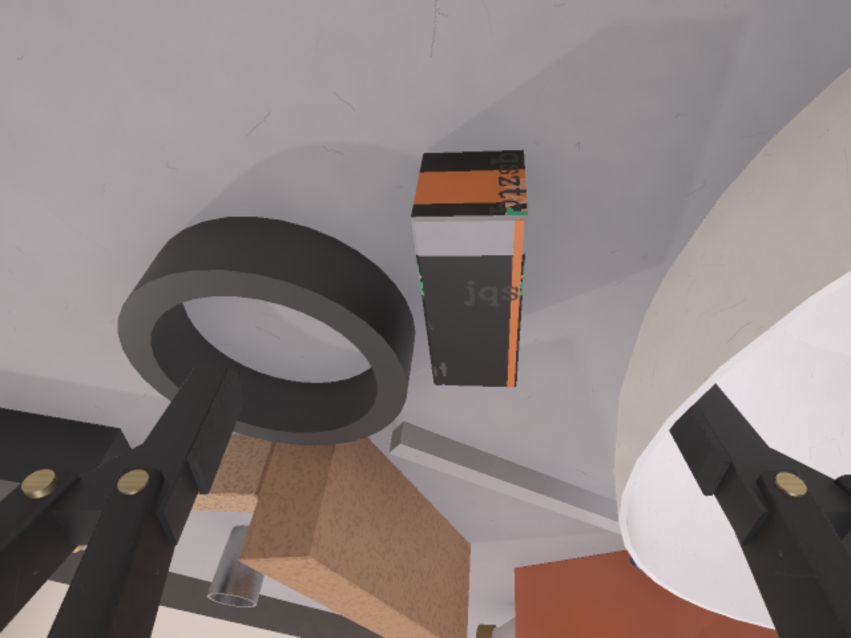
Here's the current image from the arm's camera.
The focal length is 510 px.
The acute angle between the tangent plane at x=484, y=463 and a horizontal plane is 90 degrees.
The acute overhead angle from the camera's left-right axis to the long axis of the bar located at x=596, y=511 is 29 degrees.
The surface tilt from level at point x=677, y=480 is 68 degrees.
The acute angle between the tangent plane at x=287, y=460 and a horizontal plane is 90 degrees.
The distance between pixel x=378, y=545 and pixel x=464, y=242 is 17.3 centimeters.
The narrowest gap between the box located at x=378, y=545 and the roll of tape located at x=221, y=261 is 1.2 centimeters.
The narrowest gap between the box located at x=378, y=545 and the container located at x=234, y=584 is 10.2 centimeters.
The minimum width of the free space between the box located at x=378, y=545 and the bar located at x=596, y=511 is 1.4 centimeters.
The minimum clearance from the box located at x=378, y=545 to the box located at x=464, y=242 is 7.9 centimeters.
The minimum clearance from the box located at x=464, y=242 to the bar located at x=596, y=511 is 7.3 centimeters.
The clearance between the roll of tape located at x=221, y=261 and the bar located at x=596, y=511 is 2.7 centimeters.
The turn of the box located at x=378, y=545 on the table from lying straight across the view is 66 degrees.
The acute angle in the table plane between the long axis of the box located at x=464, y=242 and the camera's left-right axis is 85 degrees.
